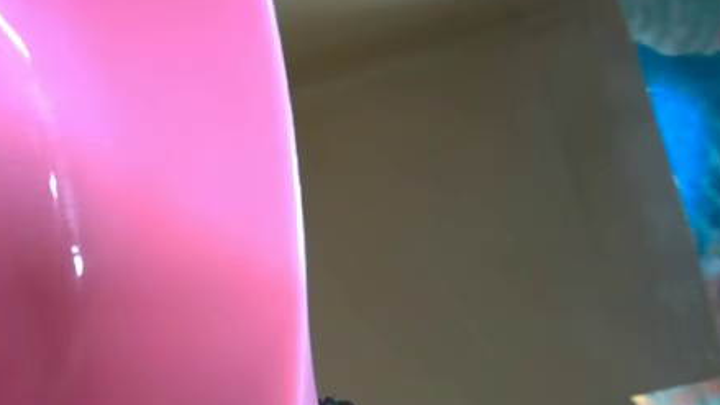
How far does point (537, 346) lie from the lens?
0.859m

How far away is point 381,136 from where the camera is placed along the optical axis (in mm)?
906

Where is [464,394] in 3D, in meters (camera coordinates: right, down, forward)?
(0.172, 0.317, 0.870)

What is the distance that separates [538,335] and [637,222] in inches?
9.07

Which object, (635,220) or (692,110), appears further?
(692,110)

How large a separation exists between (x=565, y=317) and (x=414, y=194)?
0.309 m

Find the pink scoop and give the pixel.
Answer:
[28, 235]

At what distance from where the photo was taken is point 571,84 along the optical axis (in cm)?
86.1

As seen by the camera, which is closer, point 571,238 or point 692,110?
point 571,238

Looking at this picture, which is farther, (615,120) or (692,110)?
(692,110)

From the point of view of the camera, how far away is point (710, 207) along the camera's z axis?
7.451 ft

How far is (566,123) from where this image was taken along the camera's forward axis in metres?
0.863

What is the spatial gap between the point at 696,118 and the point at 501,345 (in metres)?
1.923

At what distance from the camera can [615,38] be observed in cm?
84.8

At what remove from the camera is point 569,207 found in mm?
860

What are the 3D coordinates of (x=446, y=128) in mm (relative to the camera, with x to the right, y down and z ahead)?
(140, -119, 890)

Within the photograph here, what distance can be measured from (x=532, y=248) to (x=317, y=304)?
1.197 feet

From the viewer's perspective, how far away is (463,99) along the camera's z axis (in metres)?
0.886
